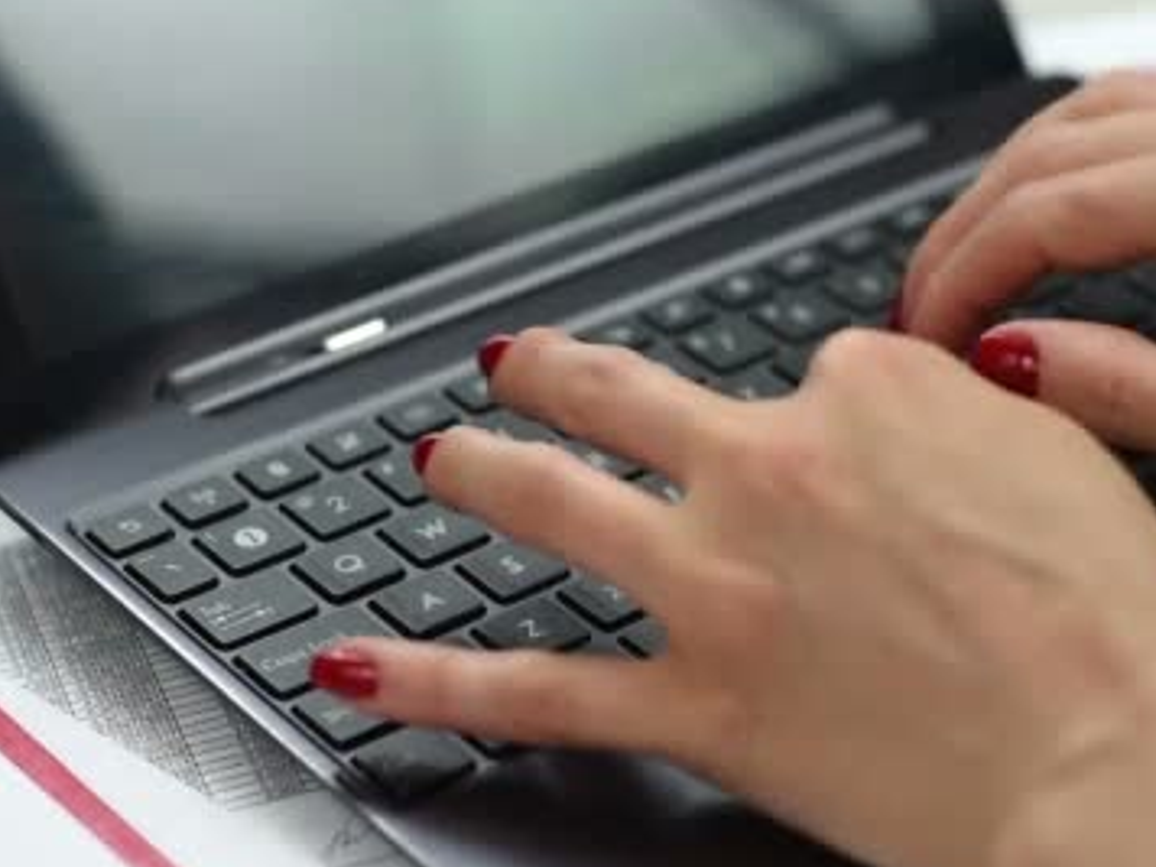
Which of the laptop keyboard or the laptop hinge is the shorter distance from the camera? Answer in JSON. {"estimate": "laptop keyboard"}
depth of the keyboard key at 300,651
In mm, please. Answer in JSON. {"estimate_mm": 653}
Need to know the nearer one: the point at 608,274 or the point at 595,511. Answer in JSON. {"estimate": "point at 595,511"}
distance from camera to the point at 917,53? In mm, please. Answer in JSON. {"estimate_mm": 833}
How much distance separates the camera from the point at 251,332? In mm, please. Answer in JSON. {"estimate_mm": 736}
